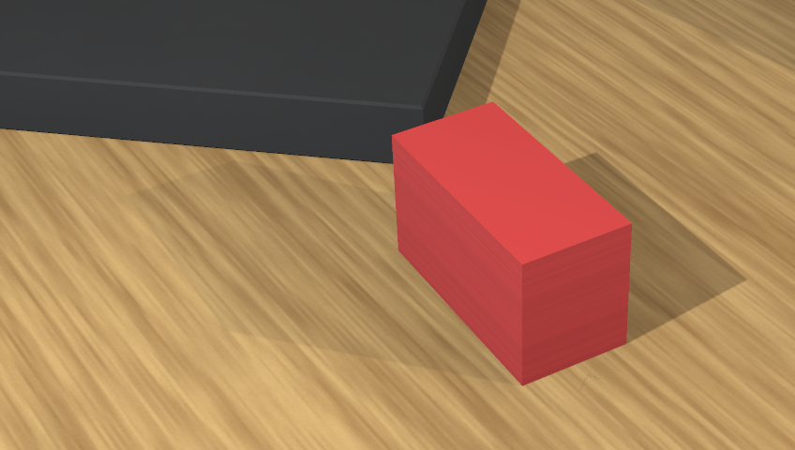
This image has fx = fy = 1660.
The distance between the lens and pixel 580,97 is 50.2 cm.
The z-distance from the camera to pixel 87,31 is 50.7 cm.
The z-distance from the camera to pixel 353,329 is 41.9 cm.
The estimated depth of the block at 512,241 from the camera is 38.4 cm.
In this image, the depth of pixel 505,337 is roughly 39.8 cm.
